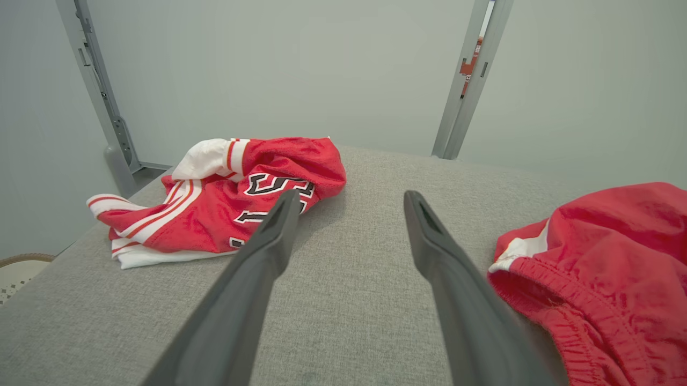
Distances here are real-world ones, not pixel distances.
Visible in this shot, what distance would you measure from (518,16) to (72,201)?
1.05m

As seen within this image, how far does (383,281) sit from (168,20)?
806 mm

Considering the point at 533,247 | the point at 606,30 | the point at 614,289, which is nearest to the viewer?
the point at 614,289

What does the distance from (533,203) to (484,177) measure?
7.5 centimetres

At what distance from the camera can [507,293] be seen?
213 millimetres

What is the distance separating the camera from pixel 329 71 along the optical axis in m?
0.67

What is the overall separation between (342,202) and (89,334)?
0.763 ft

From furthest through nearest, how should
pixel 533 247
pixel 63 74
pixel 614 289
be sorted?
pixel 63 74 → pixel 533 247 → pixel 614 289

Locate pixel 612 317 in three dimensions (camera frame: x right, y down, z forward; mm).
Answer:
(157, 79, 144)

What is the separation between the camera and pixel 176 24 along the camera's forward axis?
64.4 cm

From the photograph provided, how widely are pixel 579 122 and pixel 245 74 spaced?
0.88 metres

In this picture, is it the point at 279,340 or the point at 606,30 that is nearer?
the point at 279,340

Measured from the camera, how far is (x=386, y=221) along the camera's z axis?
0.922ft

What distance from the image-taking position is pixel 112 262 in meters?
0.22

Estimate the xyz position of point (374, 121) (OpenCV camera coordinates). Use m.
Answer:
(0.084, -0.170, 0.723)

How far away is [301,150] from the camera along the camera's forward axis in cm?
23.5

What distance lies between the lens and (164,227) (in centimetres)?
21.1

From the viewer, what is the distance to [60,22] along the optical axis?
0.46 m

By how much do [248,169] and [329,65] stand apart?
51.6 centimetres

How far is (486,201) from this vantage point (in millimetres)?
329

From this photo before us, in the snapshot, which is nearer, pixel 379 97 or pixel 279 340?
pixel 279 340

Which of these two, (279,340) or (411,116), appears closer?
(279,340)

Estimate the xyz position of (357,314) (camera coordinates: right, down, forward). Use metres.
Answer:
(0.010, 0.098, 0.195)
